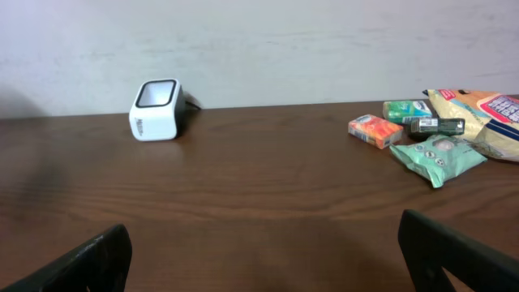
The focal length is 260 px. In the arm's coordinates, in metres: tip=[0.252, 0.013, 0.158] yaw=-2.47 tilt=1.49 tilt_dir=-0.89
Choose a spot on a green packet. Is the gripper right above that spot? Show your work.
Green packet: at (440, 157)
Spot straight below the gripper: below the picture
Gap right in the picture ≈ 0.233 m
Gap up in the picture ≈ 0.232 m
Picture right, in the arm's axes = (cos(yaw), sin(yaw)) = (cos(-2.47), sin(-2.47)) = (-0.783, -0.622)
Picture up, in the arm's axes = (-sin(yaw), cos(yaw)) = (0.622, -0.783)
Move = gap right × picture right + gap up × picture up = 0.233 × (-0.783, -0.622) + 0.232 × (0.622, -0.783) = (-0.038, -0.327) m
Goal = tip + move = (0.252, 0.013) + (-0.038, -0.327) = (0.214, -0.314) m
Length of the move = √((-0.038)² + (-0.327)²) = 0.329 m
Lined up (within 0.02 m)? 0.329 ≥ 0.02, so no
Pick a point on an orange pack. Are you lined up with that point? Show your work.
Orange pack: at (377, 130)
Spot straight below the gripper: below the picture
Gap right in the picture ≈ 0.182 m
Gap up in the picture ≈ 0.317 m
Picture right, in the arm's axes = (cos(yaw), sin(yaw)) = (cos(-2.47), sin(-2.47)) = (-0.783, -0.622)
Picture up, in the arm's axes = (-sin(yaw), cos(yaw)) = (0.622, -0.783)
Move = gap right × picture right + gap up × picture up = 0.182 × (-0.783, -0.622) + 0.317 × (0.622, -0.783) = (0.055, -0.361) m
Goal = tip + move = (0.252, 0.013) + (0.055, -0.361) = (0.307, -0.348) m
Length of the move = √(0.055² + (-0.361)²) = 0.365 m
Lined up (within 0.02 m)? 0.365 ≥ 0.02, so no
